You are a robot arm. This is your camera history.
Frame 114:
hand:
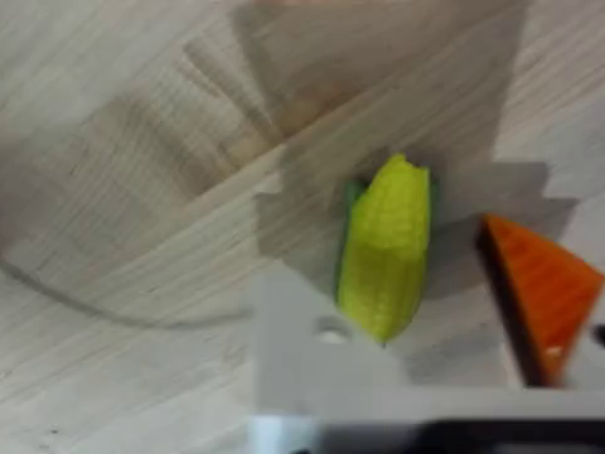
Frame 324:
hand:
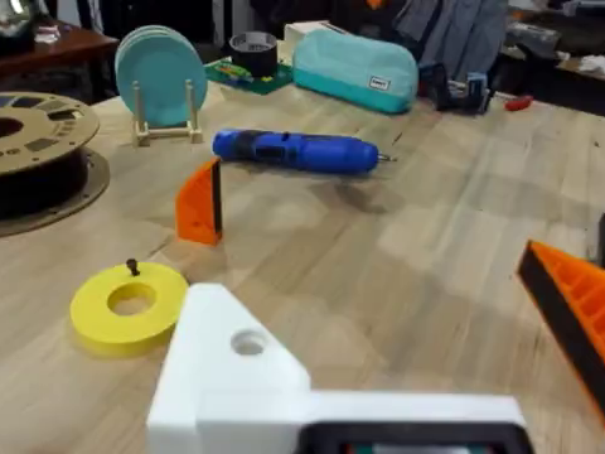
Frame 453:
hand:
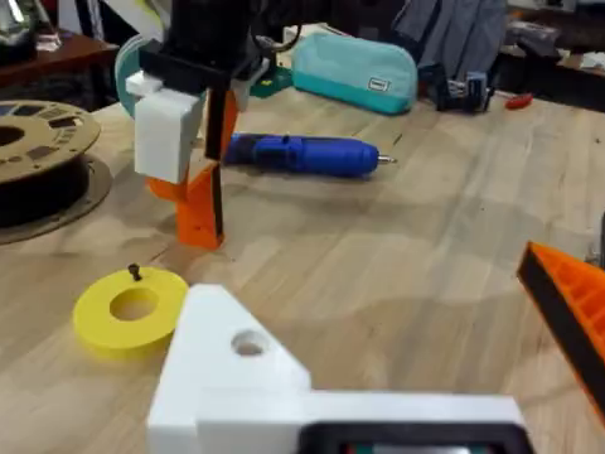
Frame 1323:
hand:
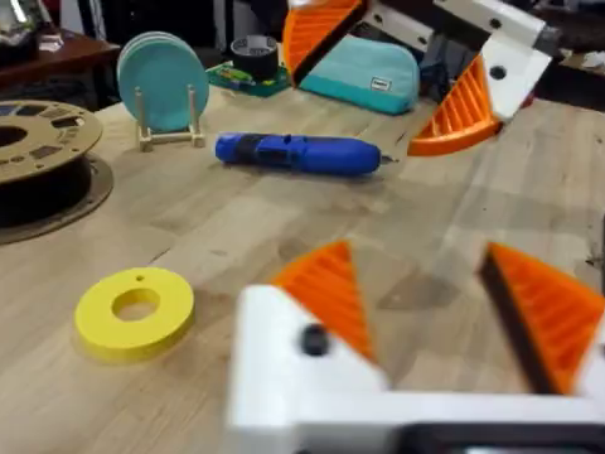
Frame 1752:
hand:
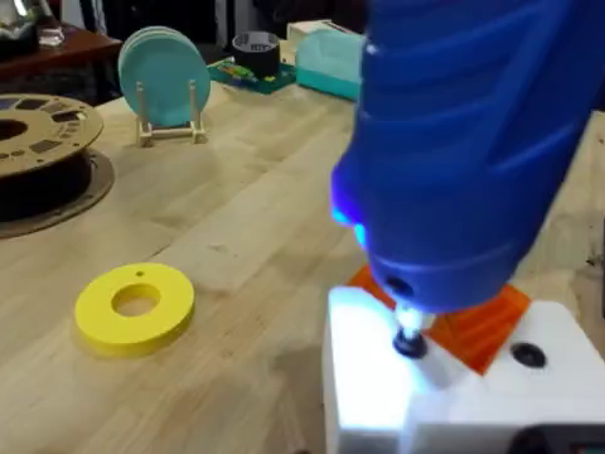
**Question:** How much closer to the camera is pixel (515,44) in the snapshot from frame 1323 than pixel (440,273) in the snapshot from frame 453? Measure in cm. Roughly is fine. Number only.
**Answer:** 15

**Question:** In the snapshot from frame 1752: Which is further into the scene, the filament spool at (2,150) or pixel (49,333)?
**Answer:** filament spool at (2,150)

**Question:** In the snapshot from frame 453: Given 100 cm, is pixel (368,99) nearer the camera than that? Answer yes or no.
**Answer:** Yes

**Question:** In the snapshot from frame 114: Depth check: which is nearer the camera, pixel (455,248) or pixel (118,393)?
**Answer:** pixel (455,248)

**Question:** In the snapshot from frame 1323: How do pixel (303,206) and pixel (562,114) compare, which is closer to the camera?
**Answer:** pixel (303,206)

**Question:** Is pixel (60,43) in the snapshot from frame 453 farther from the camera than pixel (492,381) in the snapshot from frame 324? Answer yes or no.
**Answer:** Yes

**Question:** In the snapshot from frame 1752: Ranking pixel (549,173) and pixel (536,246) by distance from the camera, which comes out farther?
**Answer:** pixel (536,246)

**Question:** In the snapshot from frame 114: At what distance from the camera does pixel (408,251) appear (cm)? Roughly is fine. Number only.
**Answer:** 16

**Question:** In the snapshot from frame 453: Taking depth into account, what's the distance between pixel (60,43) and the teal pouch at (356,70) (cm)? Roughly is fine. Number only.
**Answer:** 98

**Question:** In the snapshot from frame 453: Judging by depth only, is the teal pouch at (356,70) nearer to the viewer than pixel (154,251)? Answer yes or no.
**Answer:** No

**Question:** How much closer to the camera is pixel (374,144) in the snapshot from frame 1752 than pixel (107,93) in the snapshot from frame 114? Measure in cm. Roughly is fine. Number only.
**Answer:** 3

